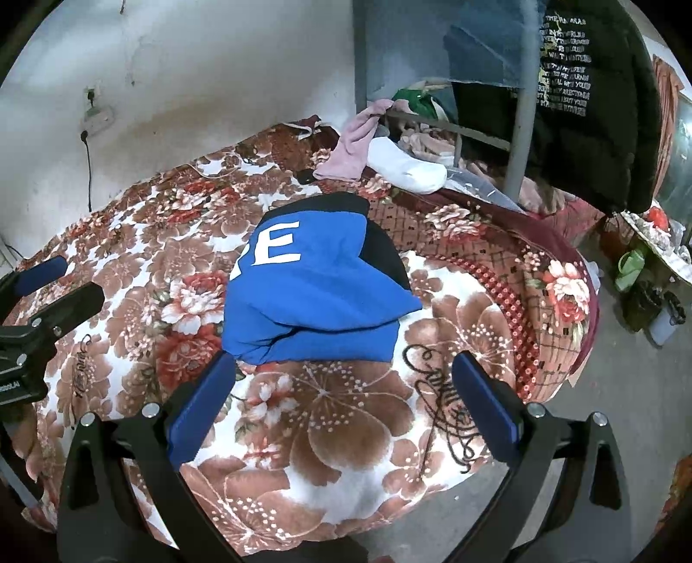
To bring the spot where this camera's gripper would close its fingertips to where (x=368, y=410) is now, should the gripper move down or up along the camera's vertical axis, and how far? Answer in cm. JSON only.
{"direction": "down", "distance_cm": 11.6}

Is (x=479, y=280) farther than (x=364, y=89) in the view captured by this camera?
No

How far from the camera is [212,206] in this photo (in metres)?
0.76

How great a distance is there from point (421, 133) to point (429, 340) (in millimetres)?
742

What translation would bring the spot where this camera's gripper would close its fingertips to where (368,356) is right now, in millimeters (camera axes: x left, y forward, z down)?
(-28, 209, 60)

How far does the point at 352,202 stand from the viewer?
1.595 feet

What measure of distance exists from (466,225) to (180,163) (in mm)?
1124

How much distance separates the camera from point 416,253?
0.50 metres

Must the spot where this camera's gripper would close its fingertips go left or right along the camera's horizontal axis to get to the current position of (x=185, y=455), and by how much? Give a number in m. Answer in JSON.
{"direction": "left", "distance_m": 0.054}

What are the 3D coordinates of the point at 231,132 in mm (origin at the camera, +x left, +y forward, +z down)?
(492, 937, -643)

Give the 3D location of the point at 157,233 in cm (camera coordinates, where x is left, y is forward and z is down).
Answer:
(59.6, 67.7, -15.3)

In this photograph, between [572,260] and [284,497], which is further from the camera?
[572,260]

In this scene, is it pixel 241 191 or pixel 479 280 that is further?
pixel 241 191

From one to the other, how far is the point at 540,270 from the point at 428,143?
582 mm

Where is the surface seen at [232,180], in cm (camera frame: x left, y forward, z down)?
(41.5, 86.5, -37.3)

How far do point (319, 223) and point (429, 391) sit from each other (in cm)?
30.2

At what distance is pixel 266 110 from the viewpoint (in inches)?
37.06

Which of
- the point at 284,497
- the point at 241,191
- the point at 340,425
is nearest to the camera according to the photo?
the point at 284,497

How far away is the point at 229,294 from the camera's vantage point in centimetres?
35.3

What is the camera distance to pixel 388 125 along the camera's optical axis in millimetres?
942

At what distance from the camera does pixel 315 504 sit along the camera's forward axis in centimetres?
21.3

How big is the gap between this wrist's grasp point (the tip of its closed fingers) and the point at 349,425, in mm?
198

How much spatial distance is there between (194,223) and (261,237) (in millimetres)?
416

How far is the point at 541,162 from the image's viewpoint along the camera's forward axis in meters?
0.54

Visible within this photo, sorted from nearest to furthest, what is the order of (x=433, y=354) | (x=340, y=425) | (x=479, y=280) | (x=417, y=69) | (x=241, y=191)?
(x=340, y=425), (x=433, y=354), (x=479, y=280), (x=241, y=191), (x=417, y=69)

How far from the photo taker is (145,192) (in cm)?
83.4

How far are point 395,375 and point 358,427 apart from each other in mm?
84
